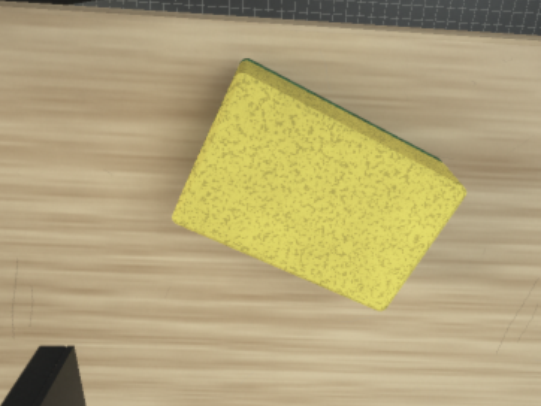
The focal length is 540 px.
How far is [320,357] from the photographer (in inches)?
11.06

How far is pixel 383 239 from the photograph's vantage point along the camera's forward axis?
0.692 ft

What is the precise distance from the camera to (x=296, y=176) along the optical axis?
0.201 metres

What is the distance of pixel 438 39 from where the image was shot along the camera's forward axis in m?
0.219

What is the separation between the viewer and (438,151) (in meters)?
0.237

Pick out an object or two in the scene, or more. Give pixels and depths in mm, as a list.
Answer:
- sponge (316,188): 203 mm
